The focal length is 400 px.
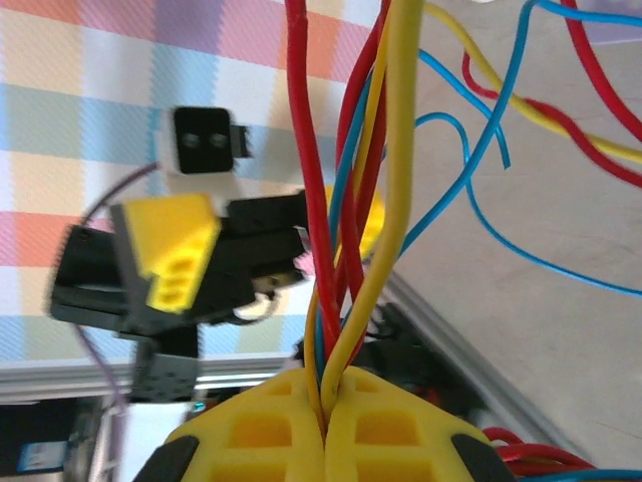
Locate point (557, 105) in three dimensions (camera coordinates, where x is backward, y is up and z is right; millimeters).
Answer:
(-327, 114, 202)

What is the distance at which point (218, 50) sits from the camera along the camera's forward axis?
56.2cm

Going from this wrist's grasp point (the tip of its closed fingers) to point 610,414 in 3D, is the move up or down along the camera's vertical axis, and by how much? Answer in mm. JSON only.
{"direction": "down", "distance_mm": 86}

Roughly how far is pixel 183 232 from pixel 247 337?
0.641 meters

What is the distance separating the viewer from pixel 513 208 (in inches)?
14.36

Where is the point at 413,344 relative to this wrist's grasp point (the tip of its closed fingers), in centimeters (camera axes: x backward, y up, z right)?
(-38.2, -8.8, 11.6)

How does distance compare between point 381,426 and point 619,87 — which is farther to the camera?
point 619,87

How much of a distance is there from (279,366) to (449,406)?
1.338ft

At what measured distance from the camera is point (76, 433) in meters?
0.833

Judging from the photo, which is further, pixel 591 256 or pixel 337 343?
pixel 591 256

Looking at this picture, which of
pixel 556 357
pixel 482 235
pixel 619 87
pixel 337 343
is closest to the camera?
pixel 337 343

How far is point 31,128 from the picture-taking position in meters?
0.528

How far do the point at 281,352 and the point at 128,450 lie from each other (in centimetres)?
45.5

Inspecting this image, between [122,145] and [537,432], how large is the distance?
1.985ft

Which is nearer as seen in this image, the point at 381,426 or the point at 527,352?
the point at 381,426

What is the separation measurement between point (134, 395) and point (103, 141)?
1.294 feet

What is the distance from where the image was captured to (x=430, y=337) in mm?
462

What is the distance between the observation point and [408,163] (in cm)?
5.9

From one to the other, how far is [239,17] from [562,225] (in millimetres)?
494

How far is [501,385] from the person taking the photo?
36.5 centimetres

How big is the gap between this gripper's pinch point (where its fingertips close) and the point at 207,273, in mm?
147

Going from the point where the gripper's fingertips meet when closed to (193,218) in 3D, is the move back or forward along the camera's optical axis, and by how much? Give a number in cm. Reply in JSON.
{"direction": "forward", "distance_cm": 6.2}

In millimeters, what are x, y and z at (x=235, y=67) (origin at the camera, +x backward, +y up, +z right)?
(-577, 257, -119)

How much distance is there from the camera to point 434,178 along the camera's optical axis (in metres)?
0.476

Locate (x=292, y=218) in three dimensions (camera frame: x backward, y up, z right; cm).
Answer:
(-27.1, 1.7, -1.6)

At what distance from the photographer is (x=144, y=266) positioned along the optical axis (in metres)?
0.154

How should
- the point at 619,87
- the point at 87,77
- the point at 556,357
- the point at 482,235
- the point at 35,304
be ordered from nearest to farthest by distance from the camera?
the point at 619,87 < the point at 556,357 < the point at 482,235 < the point at 87,77 < the point at 35,304
